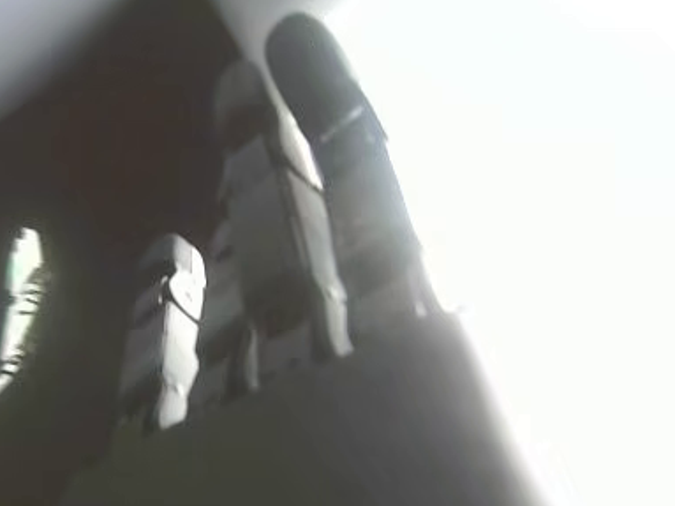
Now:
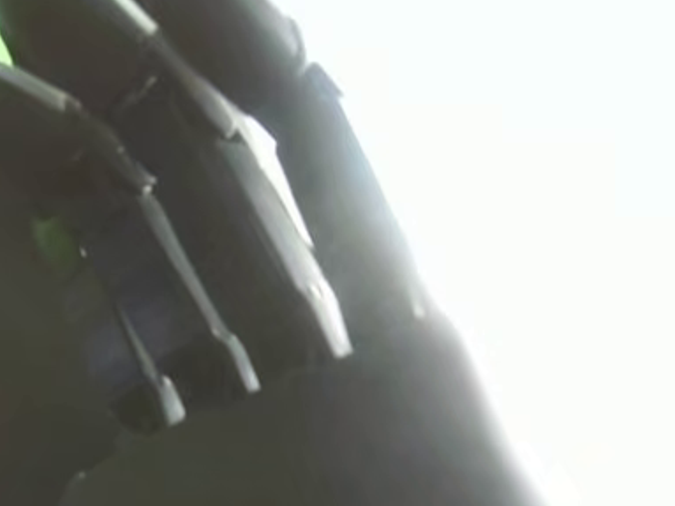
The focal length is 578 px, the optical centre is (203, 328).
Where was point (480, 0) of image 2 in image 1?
[545, 12]
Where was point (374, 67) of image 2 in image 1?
[441, 79]
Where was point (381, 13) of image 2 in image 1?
[448, 28]
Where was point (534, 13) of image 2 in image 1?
[599, 22]
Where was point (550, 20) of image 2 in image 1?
[615, 28]
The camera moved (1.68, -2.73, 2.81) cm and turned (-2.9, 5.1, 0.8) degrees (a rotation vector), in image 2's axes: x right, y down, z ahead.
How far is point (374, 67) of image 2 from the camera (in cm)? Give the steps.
In image 1: (441, 79)
Lens distortion: small
With the camera's turn undone = (441, 79) rotated by (2.9, -5.1, -0.8) degrees = (384, 49)
Shift in y = 49 - 67 = -18 px
Pixels from centre = 49 - 328 = -279 px
Depth = (focal length * move down - pixels from centre * move ahead) / shift = (578 * (-2.73) - (-279) * 2.81) / (-18) = (-1577.94 - (-783.99)) / (-18) = -793.95 / (-18) = 44.1 cm
